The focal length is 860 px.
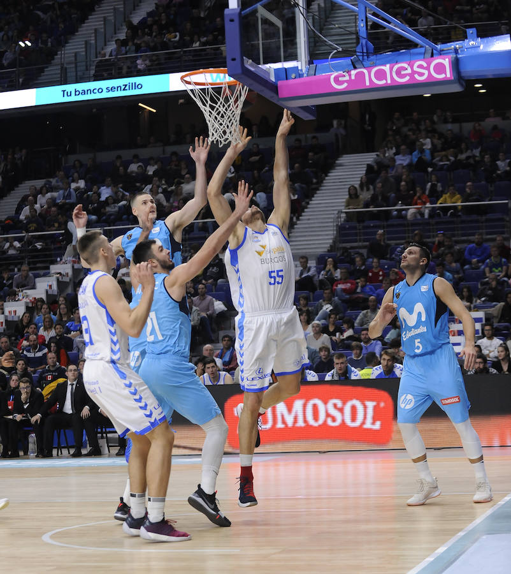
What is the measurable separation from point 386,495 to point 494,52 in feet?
16.0

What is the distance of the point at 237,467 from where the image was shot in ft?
34.5

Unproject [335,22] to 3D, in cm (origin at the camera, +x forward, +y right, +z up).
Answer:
(1055, 98, 326)

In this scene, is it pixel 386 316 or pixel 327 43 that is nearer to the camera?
pixel 386 316

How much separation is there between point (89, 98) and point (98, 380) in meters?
18.5

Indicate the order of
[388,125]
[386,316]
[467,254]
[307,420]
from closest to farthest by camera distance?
[386,316]
[307,420]
[467,254]
[388,125]

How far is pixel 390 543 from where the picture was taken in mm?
4992

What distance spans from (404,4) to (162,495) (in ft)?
33.4

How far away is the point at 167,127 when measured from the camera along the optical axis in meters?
27.7

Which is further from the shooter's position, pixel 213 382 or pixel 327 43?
pixel 213 382

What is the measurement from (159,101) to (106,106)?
184cm

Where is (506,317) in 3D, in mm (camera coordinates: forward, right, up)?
(14688, 4302, -518)

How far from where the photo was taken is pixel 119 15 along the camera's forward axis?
2608 centimetres

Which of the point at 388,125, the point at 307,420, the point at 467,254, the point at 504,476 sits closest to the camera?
the point at 504,476

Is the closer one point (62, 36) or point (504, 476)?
point (504, 476)

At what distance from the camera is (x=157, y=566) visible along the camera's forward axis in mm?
4746

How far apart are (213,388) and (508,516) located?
23.6 ft

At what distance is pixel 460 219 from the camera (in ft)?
58.9

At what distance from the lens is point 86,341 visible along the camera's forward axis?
18.2ft

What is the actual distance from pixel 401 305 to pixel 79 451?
320 inches

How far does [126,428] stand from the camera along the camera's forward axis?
5504 mm

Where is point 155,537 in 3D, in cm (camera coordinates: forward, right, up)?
(540, -63, -157)

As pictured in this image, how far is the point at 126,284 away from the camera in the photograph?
15656mm
